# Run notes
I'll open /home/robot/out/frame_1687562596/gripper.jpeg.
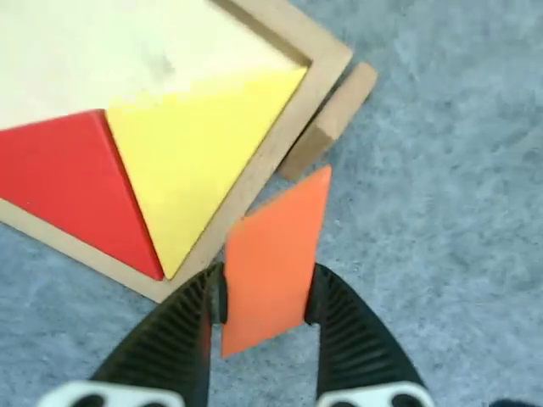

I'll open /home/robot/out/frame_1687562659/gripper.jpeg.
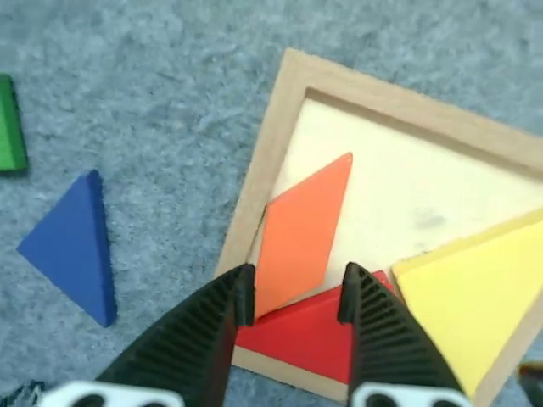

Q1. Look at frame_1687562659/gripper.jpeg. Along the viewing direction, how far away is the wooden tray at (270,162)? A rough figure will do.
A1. 132mm

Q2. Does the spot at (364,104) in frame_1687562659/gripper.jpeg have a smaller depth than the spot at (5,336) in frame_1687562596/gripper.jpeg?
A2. yes

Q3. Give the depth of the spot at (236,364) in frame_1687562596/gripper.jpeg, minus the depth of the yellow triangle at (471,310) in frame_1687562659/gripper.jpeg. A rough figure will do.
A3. 37mm

